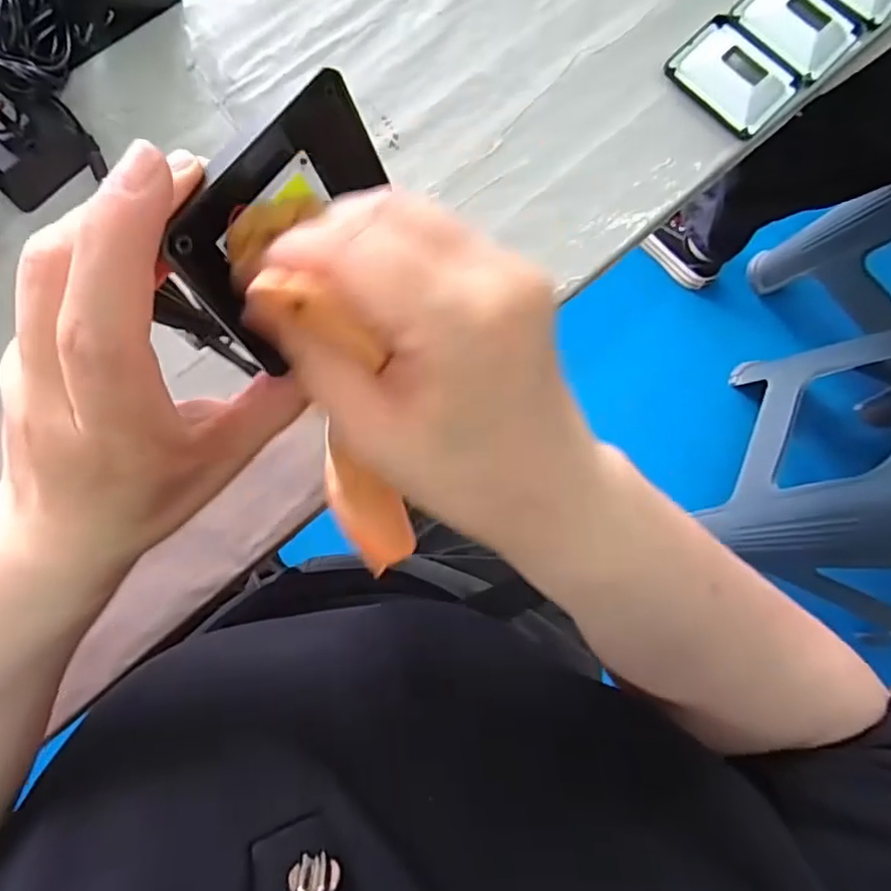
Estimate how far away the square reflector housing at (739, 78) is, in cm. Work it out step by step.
Endpoints: (689, 40), (776, 115)
Real span ≈ 7.9 cm
Span in pixels = √((776 - 689)² + (115 - 40)²) = 115 px
Focal length ≈ 620 px
Distance = focal length · real span / span in pixels = 620 · 7.9 / 115 = 42.6 cm
